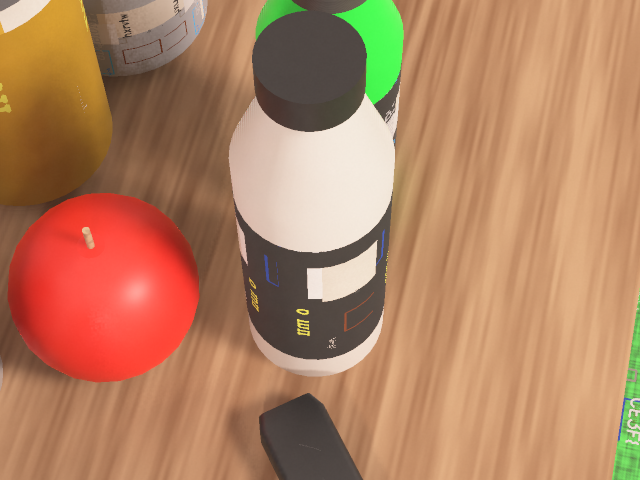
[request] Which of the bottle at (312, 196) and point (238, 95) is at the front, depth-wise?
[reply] bottle at (312, 196)
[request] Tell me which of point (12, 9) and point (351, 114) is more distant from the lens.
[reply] point (12, 9)
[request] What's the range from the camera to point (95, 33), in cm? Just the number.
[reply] 51.2
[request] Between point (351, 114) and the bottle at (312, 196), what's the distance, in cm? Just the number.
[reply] 2.9
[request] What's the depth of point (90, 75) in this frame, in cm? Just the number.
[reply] 48.0
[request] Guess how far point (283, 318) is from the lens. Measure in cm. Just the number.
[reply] 44.4
